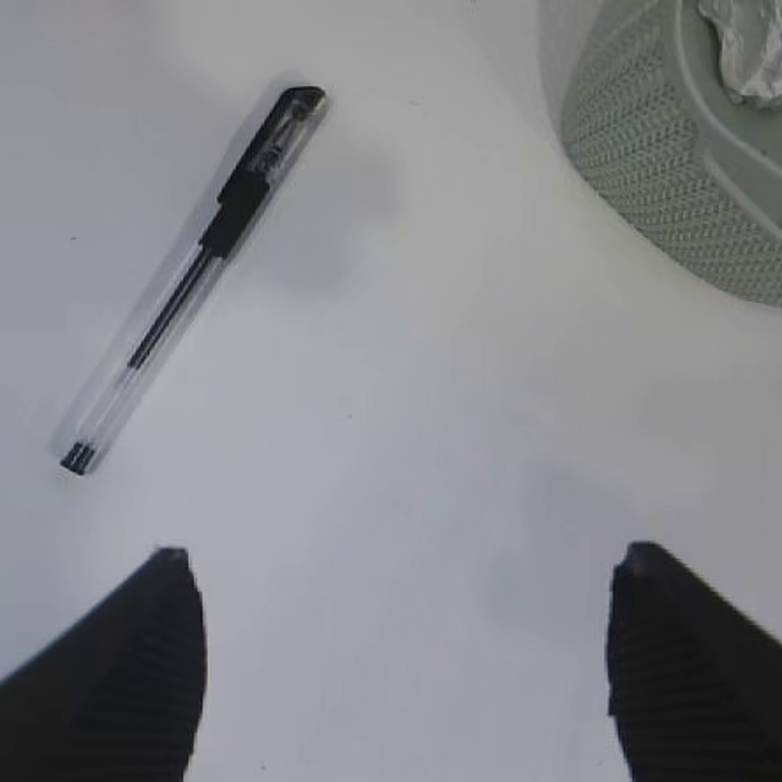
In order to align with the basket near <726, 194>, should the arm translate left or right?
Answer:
Right
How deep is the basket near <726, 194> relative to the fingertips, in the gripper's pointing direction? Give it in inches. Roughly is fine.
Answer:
~7 inches
